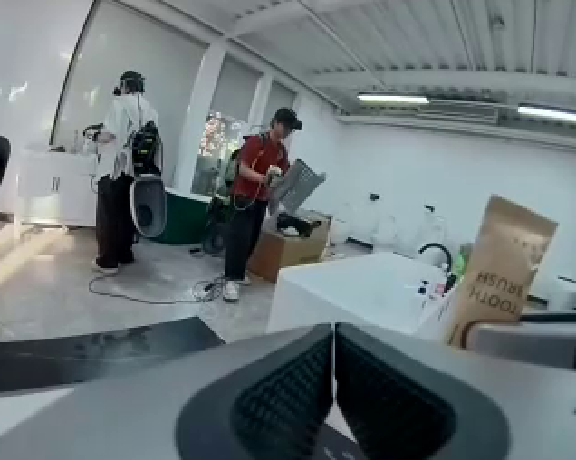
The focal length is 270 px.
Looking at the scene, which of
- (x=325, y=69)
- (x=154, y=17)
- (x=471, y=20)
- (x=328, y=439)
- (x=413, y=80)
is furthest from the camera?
(x=325, y=69)

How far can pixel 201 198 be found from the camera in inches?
128.62

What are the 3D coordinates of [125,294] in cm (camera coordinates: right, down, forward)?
(-115.5, 47.3, 186.5)

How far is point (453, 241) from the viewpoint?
3.933 metres

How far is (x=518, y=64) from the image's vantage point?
79.24 inches

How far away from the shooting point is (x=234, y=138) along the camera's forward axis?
4.057 meters

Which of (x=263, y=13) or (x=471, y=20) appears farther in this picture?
(x=263, y=13)

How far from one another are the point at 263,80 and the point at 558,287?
212.15 inches

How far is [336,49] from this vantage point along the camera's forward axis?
3.180 m

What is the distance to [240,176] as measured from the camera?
2.117 m

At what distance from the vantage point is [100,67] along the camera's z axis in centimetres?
246.9

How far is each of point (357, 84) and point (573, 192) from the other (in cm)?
369.0

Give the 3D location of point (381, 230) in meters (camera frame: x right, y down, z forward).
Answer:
(1.651, 0.039, 4.689)

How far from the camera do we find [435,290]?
127.4 centimetres

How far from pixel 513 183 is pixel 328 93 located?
3.502 metres

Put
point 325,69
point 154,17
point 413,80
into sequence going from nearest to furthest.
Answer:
1. point 154,17
2. point 413,80
3. point 325,69

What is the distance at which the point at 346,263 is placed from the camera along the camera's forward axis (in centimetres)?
184.3

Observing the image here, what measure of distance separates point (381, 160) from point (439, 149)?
105.5 centimetres

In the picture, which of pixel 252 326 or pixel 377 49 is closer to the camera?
pixel 252 326

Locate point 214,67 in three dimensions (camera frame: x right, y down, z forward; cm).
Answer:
(-106.3, -216.2, 332.9)

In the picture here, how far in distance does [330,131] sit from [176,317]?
175.72 inches

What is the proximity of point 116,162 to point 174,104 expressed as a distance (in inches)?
70.25

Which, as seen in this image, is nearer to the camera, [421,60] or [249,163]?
[249,163]
